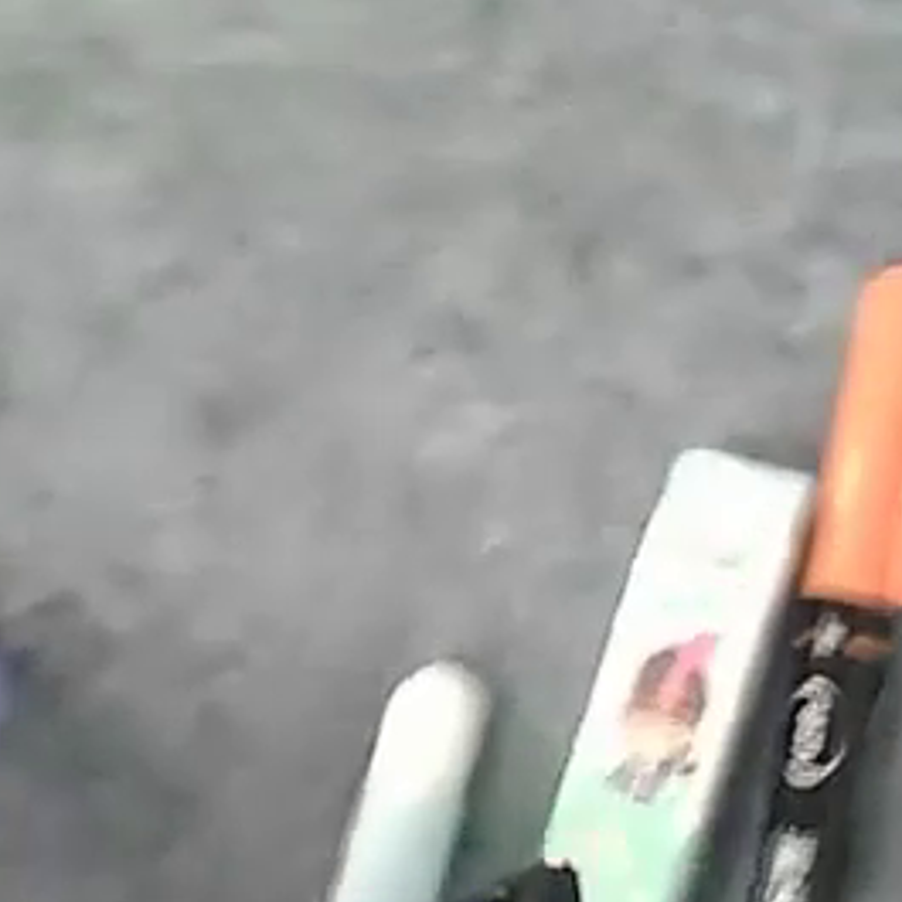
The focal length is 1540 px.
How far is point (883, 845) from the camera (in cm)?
18.3
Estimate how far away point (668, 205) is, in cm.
20.0
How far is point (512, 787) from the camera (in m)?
0.196
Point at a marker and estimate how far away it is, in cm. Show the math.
Pixel: (413, 801)
Endpoints: (353, 823), (451, 852)
Size in pixels = sqrt((451 - 353)^2 + (852 - 823)^2) = 102 px
Real size ≈ 1.3 cm
Distance from the camera = focal length * real size / size in pixels = 1540 * 1.3 / 102 = 19.6 cm
